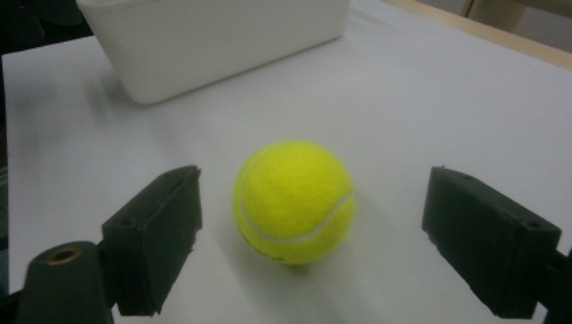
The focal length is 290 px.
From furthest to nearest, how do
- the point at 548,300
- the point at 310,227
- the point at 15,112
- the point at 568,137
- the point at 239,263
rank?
the point at 15,112 → the point at 568,137 → the point at 239,263 → the point at 310,227 → the point at 548,300

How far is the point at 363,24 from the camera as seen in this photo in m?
0.396

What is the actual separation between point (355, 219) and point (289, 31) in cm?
21.9

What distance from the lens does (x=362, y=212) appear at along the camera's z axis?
19.9cm

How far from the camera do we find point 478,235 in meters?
0.075

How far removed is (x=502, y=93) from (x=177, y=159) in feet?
1.014

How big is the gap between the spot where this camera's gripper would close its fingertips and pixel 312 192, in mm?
23

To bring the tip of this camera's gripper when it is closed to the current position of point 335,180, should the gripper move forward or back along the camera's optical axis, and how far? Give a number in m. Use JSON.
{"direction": "forward", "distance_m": 0.029}

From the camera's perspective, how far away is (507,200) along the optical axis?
74 millimetres

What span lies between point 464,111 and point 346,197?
193mm

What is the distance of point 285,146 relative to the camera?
15.0cm

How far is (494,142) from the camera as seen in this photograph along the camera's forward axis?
239 millimetres

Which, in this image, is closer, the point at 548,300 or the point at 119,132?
the point at 548,300

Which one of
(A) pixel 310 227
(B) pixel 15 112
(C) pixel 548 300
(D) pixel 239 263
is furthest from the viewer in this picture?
(B) pixel 15 112

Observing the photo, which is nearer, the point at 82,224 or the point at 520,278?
the point at 520,278

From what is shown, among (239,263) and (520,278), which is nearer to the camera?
(520,278)

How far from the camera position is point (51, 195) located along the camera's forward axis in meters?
0.215

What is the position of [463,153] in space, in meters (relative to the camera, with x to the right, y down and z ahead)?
(0.142, -0.008, 0.232)

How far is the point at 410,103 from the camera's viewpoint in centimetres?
27.7

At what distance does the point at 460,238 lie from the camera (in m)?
0.081

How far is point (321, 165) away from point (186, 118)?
173 millimetres

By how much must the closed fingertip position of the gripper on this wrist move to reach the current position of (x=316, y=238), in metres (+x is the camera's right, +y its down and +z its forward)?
(0.006, 0.027, 0.025)

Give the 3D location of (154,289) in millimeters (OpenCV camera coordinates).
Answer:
(-28, 28, 64)

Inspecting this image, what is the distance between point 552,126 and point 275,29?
26.7cm

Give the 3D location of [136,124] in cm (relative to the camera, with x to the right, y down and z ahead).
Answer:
(-13.5, -3.5, 26.6)

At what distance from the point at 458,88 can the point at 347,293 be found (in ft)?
0.782

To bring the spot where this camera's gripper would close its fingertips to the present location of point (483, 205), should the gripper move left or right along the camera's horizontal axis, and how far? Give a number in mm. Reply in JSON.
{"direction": "right", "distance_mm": 41}
